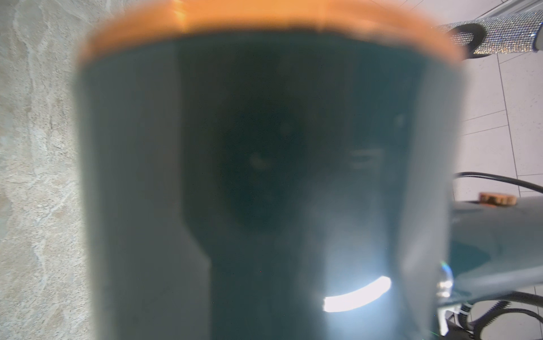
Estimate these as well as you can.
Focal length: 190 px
the surface at (62, 43)–the surface at (86, 159) distance = 134 mm
the surface at (86, 159) depth value = 206 mm
camera depth of the surface at (89, 12) = 234 mm
measured depth of the surface at (60, 253) = 205 mm
viewer distance to the surface at (52, 75) = 214 mm
the surface at (48, 29) range from camera = 216 mm
